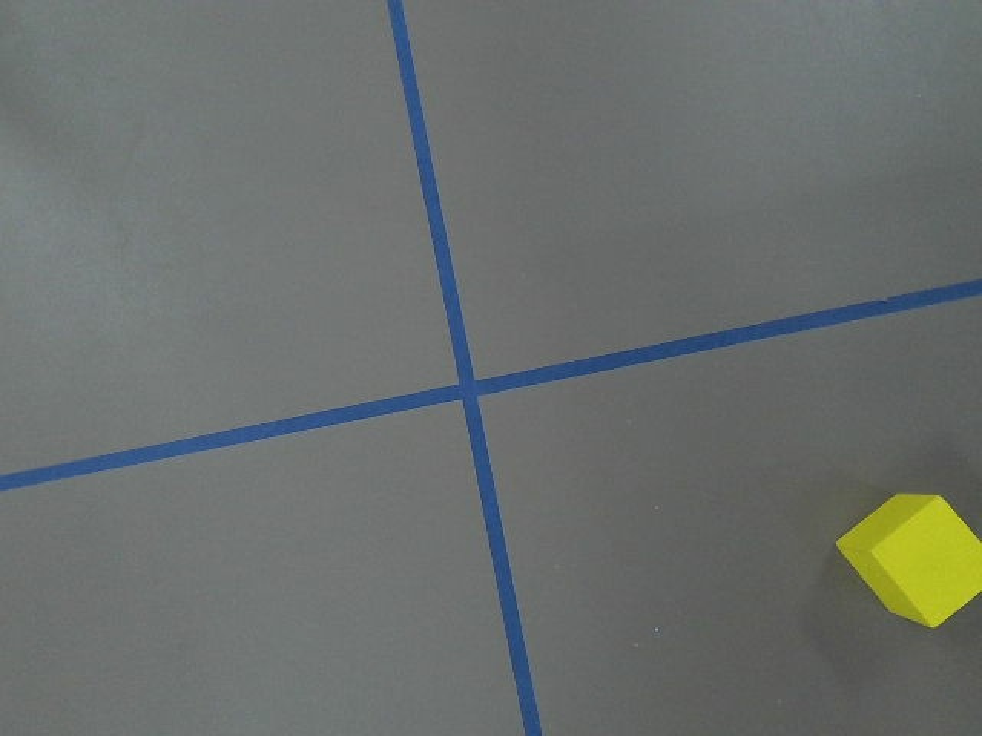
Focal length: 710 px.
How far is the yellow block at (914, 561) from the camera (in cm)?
41.5
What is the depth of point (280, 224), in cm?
47.8
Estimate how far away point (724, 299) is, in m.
0.453
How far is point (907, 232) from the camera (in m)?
0.451
